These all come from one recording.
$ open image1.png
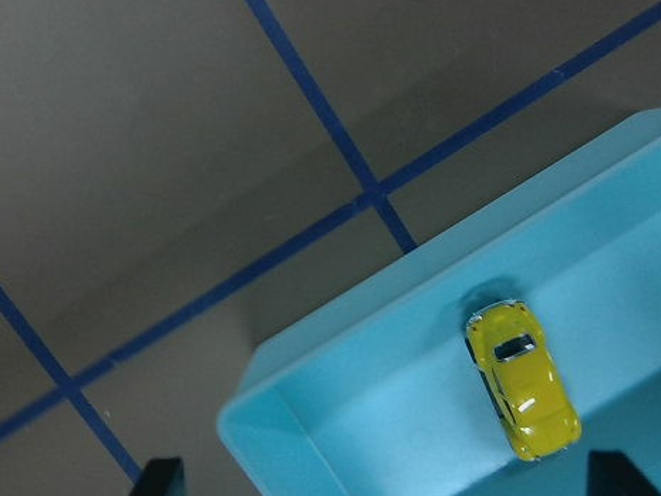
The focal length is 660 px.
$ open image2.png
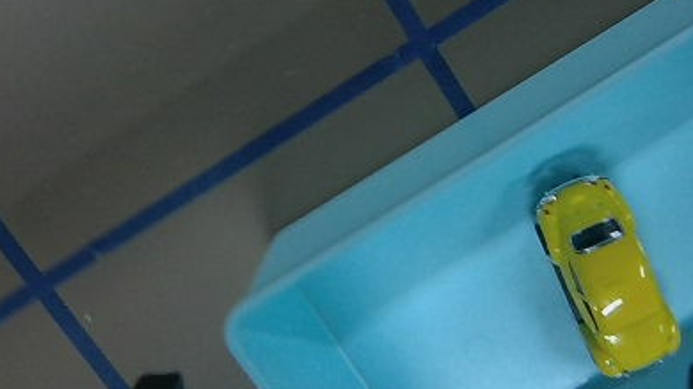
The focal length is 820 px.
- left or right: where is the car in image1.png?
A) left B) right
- B
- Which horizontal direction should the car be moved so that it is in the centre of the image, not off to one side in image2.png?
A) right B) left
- B
